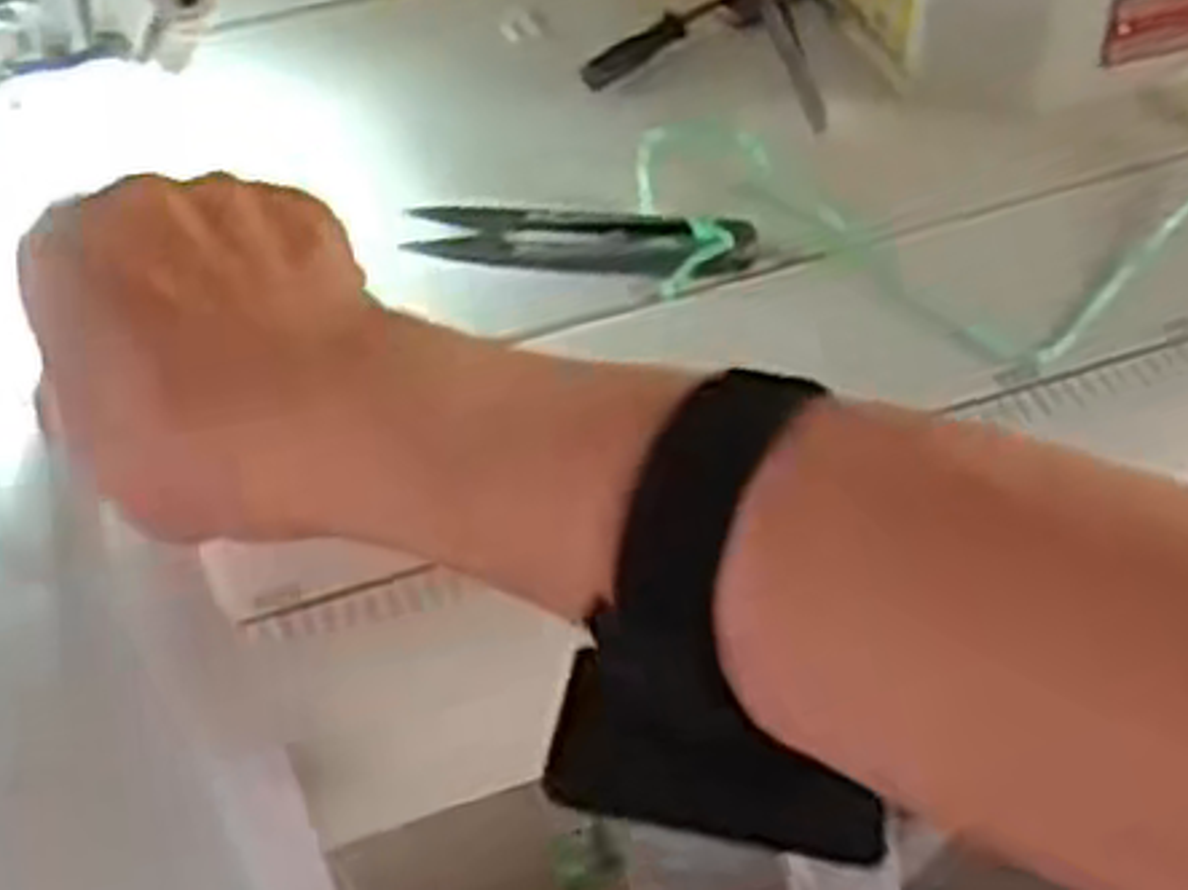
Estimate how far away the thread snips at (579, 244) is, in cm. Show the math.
Endpoints: (412, 241), (755, 259)
True span ≈ 9.5 cm
Span in pixels = √((755 - 412)² + (259 - 241)²) = 343 px
Focal length ≈ 1790 px
Depth = focal length · true span / span in pixels = 1790 · 9.5 / 343 = 49.6 cm
